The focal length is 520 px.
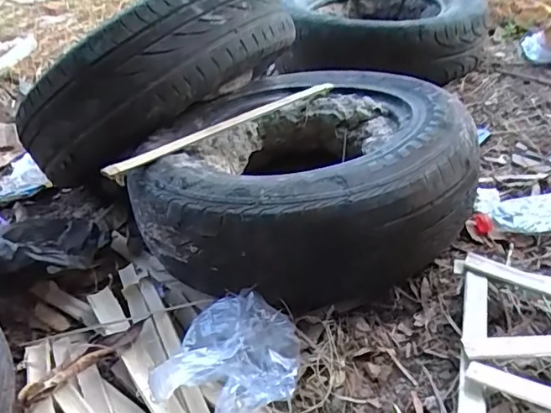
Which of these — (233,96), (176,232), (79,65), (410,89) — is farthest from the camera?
(233,96)

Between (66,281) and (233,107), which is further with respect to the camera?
(233,107)

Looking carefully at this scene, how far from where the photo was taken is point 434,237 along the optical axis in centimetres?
73.4

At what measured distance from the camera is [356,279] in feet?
2.416

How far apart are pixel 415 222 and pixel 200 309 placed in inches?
12.75

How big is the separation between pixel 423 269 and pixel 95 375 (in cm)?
49.5

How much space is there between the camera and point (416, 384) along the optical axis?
2.131 feet

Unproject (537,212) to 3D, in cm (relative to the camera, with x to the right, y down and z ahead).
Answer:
(44.5, 1.1, 87.6)

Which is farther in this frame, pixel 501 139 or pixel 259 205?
pixel 501 139

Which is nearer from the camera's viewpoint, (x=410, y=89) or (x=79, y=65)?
(x=79, y=65)

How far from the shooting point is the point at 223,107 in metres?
1.066

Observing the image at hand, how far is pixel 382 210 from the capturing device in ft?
2.201

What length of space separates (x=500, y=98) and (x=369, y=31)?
1.217 ft

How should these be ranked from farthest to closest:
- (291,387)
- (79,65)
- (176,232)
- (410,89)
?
1. (410,89)
2. (79,65)
3. (176,232)
4. (291,387)

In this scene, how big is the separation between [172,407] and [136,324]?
0.143 m

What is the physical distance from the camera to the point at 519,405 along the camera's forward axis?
1.967 feet

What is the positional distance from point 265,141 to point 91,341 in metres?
0.518

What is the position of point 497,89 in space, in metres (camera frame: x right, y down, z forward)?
(0.578, -0.305, 1.342)

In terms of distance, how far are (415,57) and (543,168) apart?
1.607 ft

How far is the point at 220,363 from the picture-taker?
0.617 meters

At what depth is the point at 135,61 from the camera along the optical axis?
0.829m

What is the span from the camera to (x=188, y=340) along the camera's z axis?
0.666 meters

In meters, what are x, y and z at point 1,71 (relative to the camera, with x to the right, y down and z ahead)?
(-0.975, -0.479, 1.832)
